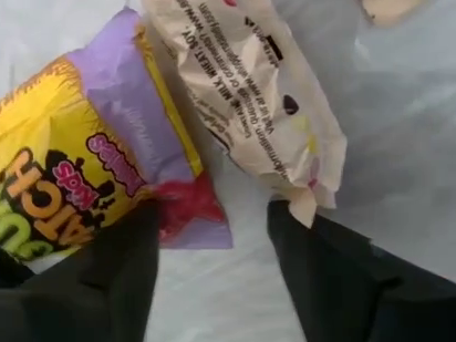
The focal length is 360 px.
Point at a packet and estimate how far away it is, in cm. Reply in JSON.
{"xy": [255, 92], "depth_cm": 7.5}
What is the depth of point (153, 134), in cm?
7.9
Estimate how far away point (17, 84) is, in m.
0.105
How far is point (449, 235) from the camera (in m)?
0.094
